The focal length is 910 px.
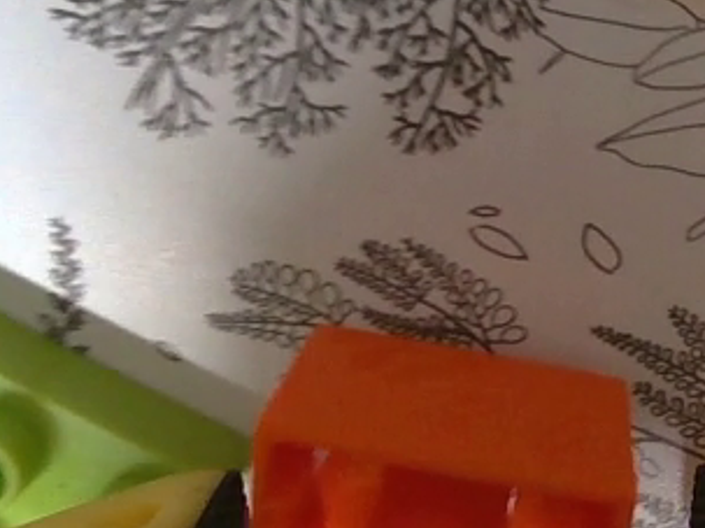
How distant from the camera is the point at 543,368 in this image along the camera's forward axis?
0.291 ft

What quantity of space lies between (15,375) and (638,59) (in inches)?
2.81

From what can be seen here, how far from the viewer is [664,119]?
0.083 meters

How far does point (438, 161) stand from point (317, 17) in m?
0.018

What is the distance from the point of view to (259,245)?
0.321 feet

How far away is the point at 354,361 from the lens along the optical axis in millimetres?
88

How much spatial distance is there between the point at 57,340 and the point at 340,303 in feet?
0.110

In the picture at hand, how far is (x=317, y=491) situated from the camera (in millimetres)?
81

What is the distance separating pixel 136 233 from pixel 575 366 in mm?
49

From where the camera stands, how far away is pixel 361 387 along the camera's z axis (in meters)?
0.084

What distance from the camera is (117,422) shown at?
0.101m

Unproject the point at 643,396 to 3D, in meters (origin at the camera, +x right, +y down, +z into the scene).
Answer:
(0.030, 0.014, 0.094)

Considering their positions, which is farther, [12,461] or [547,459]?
[12,461]

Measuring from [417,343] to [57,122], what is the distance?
0.145 feet

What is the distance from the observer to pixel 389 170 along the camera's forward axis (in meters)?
0.091

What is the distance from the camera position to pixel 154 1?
0.091 m

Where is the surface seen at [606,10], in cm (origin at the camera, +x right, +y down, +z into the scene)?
(2.3, -2.3, 8.0)

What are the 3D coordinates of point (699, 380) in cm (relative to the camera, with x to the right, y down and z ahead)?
(3.6, 1.2, 9.2)

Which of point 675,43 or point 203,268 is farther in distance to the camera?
point 203,268

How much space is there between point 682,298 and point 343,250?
0.035 m
